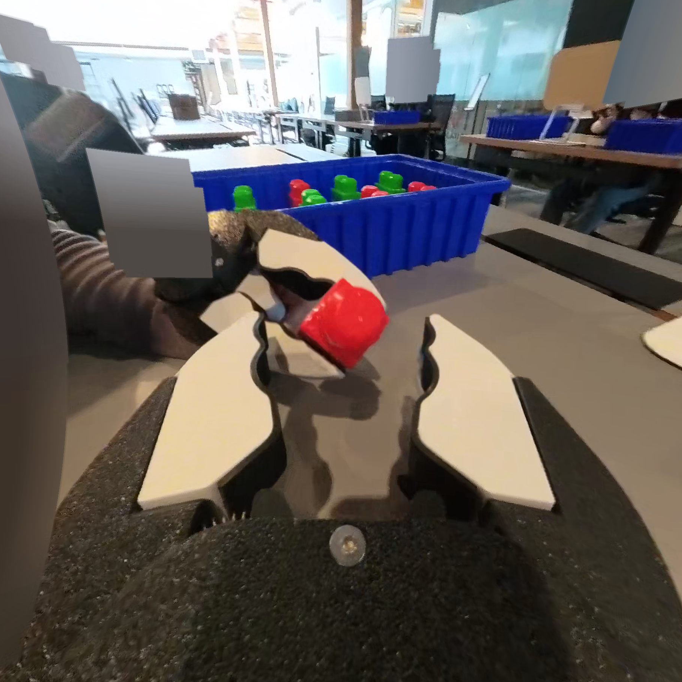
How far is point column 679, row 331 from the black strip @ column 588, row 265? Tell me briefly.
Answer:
That's roughly 15.7 centimeters.
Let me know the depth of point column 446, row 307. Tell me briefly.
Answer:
The depth is 33.8 centimeters.
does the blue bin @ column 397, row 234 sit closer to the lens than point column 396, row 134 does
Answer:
Yes.
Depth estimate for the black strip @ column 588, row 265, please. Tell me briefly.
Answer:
Maybe 41.1 centimeters.
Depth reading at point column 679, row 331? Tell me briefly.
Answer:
Its depth is about 28.8 centimeters.
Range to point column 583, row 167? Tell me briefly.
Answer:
It's 140.7 centimeters away.
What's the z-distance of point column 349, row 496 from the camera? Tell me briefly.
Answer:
Close to 18.1 centimeters.
